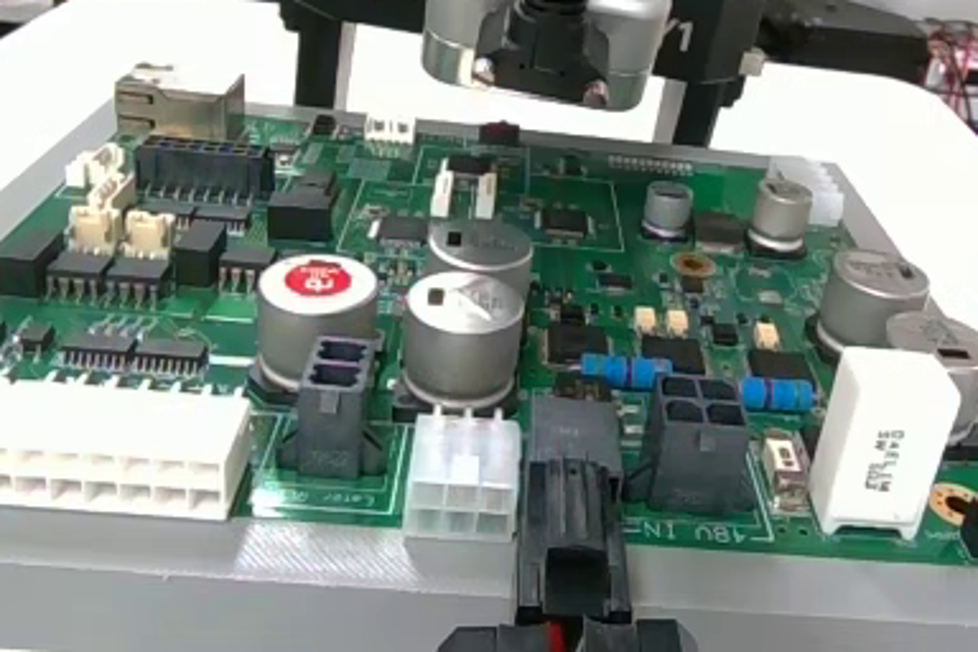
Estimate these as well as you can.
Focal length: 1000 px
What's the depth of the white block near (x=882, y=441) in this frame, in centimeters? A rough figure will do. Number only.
12
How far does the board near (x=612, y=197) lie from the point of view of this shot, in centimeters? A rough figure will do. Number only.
23
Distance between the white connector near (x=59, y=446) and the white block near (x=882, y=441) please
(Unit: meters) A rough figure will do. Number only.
0.10
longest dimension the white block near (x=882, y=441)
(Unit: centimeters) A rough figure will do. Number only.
2
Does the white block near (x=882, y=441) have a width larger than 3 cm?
no
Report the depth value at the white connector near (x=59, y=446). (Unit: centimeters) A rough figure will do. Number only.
12
